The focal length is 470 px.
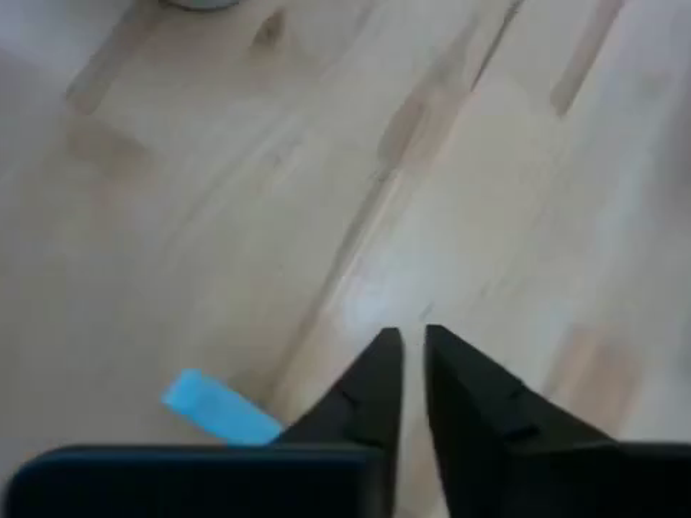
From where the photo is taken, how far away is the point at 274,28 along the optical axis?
19.1 centimetres

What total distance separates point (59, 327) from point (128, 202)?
0.165ft

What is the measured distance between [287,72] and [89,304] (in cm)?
11.5

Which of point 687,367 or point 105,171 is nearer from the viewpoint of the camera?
point 105,171

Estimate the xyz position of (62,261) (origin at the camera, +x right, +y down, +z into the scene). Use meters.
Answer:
(-0.101, 0.001, 0.170)

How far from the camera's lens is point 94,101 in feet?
0.582

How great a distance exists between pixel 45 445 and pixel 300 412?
0.286 feet

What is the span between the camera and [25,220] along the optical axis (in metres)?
0.170

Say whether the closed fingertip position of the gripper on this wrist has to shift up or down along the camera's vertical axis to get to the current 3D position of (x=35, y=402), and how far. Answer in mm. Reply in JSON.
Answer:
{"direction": "down", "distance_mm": 29}

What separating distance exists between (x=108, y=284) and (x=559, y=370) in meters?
0.183

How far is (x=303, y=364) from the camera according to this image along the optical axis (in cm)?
17.9

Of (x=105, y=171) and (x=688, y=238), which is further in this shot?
(x=688, y=238)

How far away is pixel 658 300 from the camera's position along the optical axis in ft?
0.673

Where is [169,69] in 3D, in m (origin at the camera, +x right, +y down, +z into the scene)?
(-0.068, -0.073, 0.183)

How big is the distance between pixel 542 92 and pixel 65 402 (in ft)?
0.750

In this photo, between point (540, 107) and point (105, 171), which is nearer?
point (105, 171)

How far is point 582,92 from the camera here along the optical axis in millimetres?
210

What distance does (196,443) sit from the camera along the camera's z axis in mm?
176

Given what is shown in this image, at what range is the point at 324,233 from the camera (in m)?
0.185

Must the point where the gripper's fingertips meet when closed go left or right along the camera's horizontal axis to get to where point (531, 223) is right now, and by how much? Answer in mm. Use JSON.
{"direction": "right", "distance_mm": 66}

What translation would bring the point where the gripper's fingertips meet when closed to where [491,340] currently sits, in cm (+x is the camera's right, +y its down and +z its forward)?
(4.5, 1.4, 8.3)

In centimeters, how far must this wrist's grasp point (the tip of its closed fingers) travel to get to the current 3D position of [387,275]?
8.0

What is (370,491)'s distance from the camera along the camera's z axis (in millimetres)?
40

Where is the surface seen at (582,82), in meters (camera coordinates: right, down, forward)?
(0.110, -0.082, 0.210)

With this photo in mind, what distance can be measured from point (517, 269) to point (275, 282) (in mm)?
102
